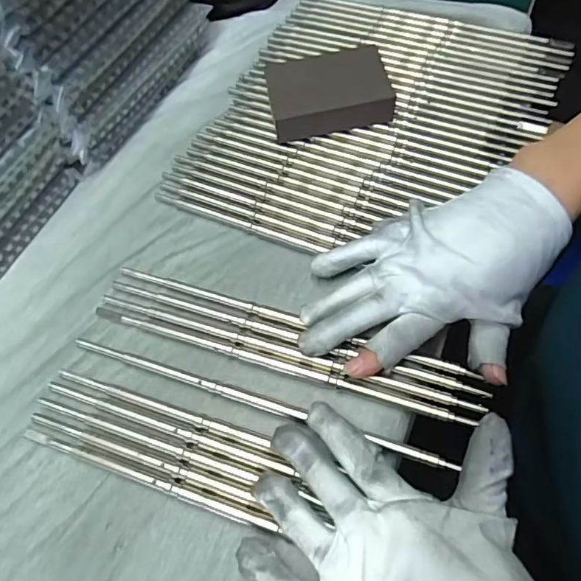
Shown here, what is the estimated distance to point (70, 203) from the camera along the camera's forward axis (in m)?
0.40

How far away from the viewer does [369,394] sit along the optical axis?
0.29 metres

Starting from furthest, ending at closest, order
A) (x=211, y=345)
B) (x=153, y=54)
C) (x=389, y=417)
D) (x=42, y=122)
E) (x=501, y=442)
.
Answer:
(x=153, y=54), (x=42, y=122), (x=211, y=345), (x=389, y=417), (x=501, y=442)

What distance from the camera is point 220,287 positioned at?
339 mm

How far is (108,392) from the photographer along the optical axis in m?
0.31

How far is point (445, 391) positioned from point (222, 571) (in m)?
0.16

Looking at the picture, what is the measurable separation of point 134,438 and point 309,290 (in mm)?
146

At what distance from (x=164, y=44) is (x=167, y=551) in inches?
15.39

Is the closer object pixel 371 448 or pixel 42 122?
pixel 371 448

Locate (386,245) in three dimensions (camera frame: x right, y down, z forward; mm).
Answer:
(63, -29, 311)

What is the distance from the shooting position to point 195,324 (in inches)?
12.80

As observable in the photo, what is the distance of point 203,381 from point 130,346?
0.208 ft

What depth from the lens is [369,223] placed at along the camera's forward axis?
350mm

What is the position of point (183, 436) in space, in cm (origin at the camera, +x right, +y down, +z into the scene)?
(-6.5, 8.8, 28.8)

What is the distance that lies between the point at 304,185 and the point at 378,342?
5.87 inches

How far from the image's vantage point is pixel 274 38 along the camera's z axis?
466mm

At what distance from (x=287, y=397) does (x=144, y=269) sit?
5.74 inches

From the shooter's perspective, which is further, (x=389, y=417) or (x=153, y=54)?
(x=153, y=54)

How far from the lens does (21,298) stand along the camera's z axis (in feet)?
1.17

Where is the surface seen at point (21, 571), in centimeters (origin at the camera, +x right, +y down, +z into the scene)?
(-15.0, 15.6, 26.6)

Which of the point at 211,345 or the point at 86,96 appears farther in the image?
the point at 86,96

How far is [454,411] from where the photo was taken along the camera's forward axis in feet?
0.92

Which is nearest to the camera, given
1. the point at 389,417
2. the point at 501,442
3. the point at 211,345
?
the point at 501,442
